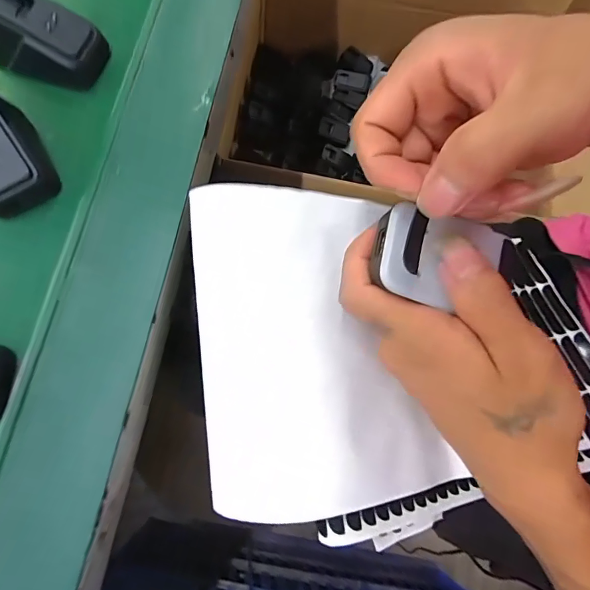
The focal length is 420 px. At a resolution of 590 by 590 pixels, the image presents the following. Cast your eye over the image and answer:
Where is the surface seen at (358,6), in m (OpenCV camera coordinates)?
(0.107, -0.512, 0.742)

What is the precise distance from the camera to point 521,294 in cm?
33.7

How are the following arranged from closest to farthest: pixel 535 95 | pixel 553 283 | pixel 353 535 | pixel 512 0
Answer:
1. pixel 535 95
2. pixel 353 535
3. pixel 553 283
4. pixel 512 0

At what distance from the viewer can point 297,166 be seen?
73.4 cm

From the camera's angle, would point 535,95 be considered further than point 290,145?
No

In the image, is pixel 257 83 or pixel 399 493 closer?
pixel 399 493

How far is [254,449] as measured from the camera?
0.713ft

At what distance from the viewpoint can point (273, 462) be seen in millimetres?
214

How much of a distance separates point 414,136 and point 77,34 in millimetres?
210

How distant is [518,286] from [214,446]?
257mm

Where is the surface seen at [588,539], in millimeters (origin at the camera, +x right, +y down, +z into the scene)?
(128, 108, 206)

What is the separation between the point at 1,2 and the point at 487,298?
12.01 inches

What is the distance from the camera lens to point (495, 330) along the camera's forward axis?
188 mm

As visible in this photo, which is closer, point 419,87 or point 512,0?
point 419,87

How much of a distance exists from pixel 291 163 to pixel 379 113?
0.58m

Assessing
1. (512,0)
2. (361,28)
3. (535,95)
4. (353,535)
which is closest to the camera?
(535,95)

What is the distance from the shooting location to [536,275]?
341 millimetres

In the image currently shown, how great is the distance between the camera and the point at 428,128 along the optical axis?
7.58 inches

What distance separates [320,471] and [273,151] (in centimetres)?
63.3

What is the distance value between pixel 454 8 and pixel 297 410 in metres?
0.78

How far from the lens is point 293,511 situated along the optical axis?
0.20 m

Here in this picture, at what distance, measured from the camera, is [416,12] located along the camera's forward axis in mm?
734

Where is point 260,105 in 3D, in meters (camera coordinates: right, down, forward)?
(-0.068, -0.350, 0.758)
